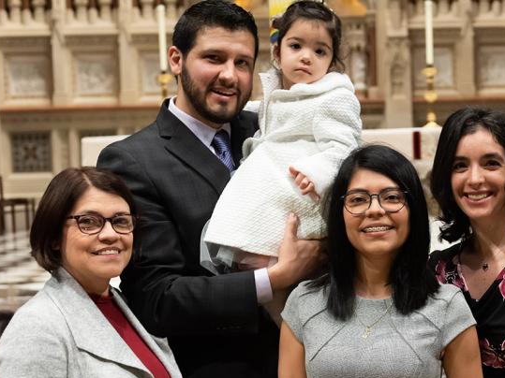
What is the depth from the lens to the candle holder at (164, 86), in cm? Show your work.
Edge pixels: (165, 70), (165, 98)
True size parallel to the image plane ≈ 19.9 cm
Apparent size = 98 - 70 = 28 px
Focal length ≈ 940 px
Depth = focal length · true size / apparent size = 940 · 19.9 / 28 = 668.1 cm
